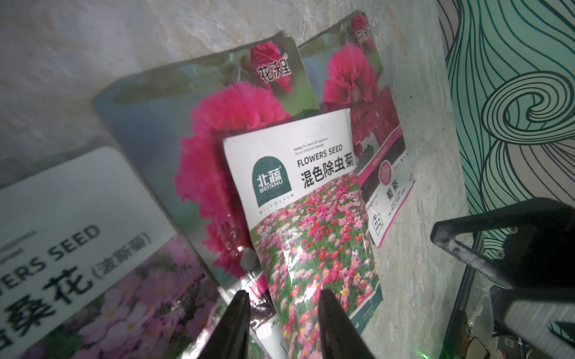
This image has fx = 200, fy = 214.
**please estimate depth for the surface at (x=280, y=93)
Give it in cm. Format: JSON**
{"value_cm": 12.6}

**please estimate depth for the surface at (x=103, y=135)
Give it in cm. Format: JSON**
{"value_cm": 7.8}

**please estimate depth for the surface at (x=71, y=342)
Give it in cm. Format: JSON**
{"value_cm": 7.1}

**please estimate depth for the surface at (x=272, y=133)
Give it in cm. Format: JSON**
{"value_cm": 11.9}

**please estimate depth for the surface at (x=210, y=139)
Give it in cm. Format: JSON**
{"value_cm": 10.1}

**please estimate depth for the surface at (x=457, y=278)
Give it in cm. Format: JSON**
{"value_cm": 35.0}

